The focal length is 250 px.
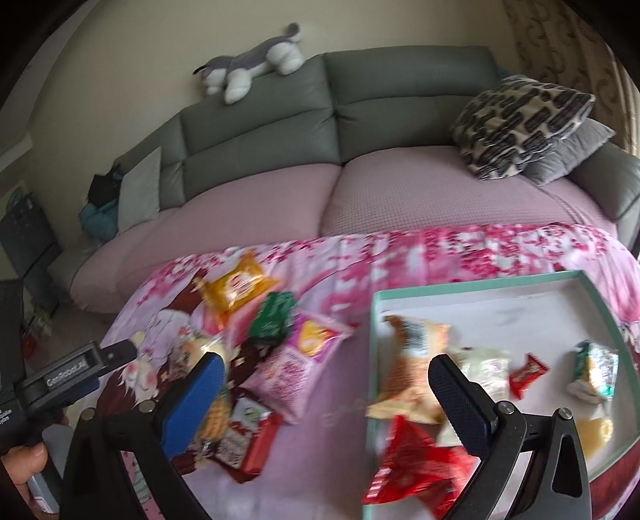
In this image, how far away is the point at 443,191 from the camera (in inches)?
17.04

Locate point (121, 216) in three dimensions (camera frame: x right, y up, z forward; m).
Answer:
(-1.157, 0.375, 1.011)

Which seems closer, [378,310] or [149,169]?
[378,310]

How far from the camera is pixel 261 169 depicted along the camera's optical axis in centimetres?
89.8

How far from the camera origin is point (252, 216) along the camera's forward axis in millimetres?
580

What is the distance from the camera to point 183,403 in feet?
0.223

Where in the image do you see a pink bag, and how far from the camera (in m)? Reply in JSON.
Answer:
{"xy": [296, 360], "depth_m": 0.211}

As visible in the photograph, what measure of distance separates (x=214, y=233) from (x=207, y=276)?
0.696ft

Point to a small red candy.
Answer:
(528, 372)

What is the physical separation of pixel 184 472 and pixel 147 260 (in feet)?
2.197

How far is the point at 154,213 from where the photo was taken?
0.997m

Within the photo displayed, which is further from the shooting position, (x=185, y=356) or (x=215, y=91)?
(x=215, y=91)

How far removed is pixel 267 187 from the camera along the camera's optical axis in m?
0.726

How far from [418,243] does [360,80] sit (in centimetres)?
85.6

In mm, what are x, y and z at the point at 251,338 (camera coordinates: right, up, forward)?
(-82, -63, 264)

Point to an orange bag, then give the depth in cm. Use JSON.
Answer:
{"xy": [412, 360], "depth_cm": 17.2}

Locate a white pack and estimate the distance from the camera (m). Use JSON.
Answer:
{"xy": [484, 368], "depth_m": 0.161}

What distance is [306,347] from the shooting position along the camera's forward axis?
8.53 inches

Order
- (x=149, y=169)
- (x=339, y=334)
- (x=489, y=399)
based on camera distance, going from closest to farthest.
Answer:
(x=489, y=399) → (x=339, y=334) → (x=149, y=169)

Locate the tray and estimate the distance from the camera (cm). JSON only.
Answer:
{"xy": [480, 288], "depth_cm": 23.0}

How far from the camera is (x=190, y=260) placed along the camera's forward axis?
0.481m

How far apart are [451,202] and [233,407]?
0.469 m
